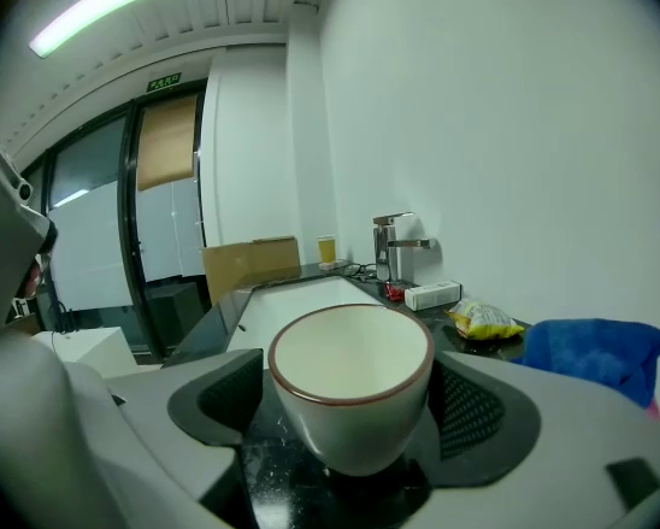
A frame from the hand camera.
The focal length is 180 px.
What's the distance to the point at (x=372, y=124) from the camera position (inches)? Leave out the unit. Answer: 20.0
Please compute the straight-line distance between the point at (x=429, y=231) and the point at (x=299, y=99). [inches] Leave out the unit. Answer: 41.6
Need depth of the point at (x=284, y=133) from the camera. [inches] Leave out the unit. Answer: 45.5
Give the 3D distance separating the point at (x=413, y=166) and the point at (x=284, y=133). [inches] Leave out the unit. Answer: 46.4
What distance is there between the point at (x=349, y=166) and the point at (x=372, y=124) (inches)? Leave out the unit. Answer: 9.2
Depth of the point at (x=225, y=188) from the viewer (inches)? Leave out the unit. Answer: 43.5
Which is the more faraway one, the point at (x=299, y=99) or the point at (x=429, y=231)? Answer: point at (x=299, y=99)
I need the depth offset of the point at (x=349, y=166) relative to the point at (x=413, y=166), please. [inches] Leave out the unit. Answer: 13.6
